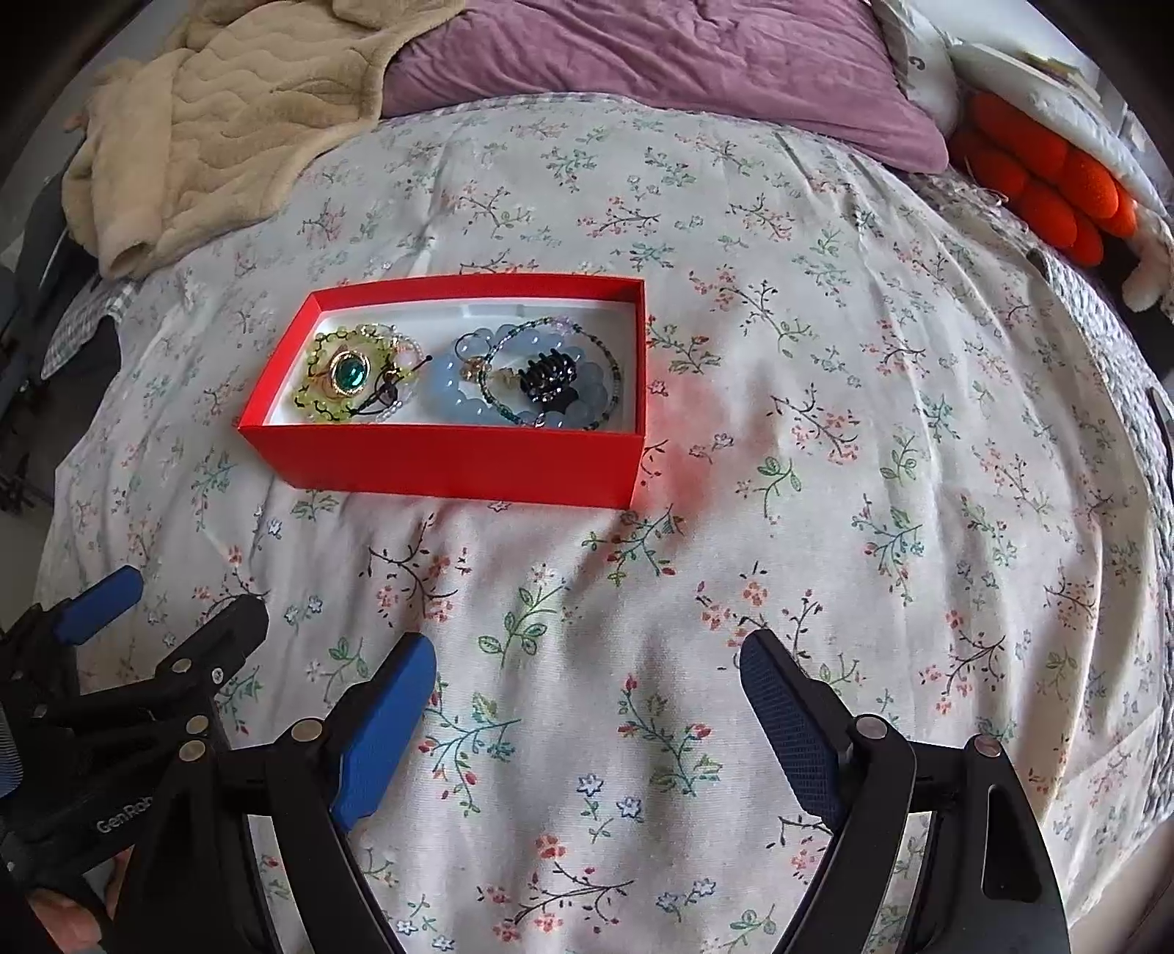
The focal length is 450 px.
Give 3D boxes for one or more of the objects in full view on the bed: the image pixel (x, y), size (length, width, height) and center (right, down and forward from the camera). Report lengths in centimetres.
- red box: [597, 469], [18.6, 10.2, 4.7], [-6.8, -4.6, 20.1] cm

